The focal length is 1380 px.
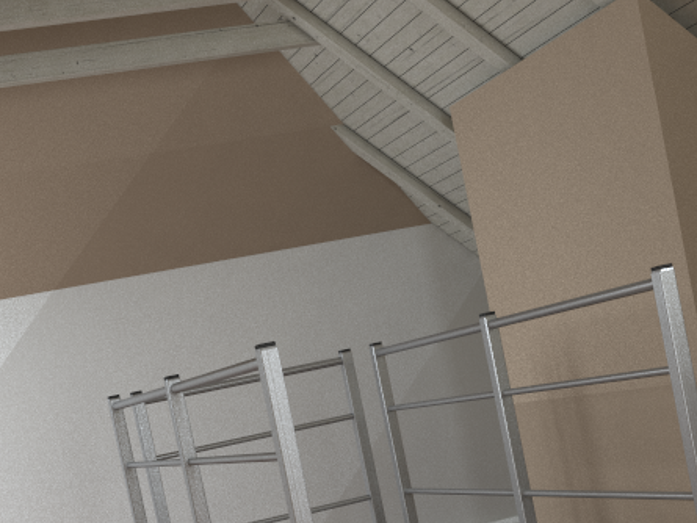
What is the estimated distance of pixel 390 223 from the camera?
225 inches

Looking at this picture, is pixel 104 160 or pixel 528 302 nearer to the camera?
pixel 528 302

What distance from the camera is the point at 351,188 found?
18.3 ft

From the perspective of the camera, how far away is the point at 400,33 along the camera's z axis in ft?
15.0

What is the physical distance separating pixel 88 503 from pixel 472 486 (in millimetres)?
1601

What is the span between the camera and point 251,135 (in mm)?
5272

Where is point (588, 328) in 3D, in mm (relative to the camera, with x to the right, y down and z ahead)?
(694, 197, 4057)

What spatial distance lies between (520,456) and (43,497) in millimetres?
2383

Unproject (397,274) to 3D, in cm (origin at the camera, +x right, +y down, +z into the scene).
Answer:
(20, 6, 572)

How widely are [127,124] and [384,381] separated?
1559 mm

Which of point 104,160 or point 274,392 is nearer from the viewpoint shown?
point 274,392

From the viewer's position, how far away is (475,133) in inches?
179

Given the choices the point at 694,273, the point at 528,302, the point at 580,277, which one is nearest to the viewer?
the point at 694,273

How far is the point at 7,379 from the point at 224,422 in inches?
33.8

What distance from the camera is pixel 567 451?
4273mm

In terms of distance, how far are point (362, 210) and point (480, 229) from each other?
3.58 ft

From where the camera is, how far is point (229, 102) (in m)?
5.17

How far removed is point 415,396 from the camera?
18.6 ft

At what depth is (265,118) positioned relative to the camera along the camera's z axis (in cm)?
526

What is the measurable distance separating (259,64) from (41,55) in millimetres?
916

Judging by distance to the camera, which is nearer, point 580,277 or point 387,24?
point 580,277

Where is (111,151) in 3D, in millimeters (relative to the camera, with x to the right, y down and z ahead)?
(-858, -394, 5073)

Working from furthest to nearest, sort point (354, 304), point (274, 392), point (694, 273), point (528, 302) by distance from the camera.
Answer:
point (354, 304), point (528, 302), point (694, 273), point (274, 392)
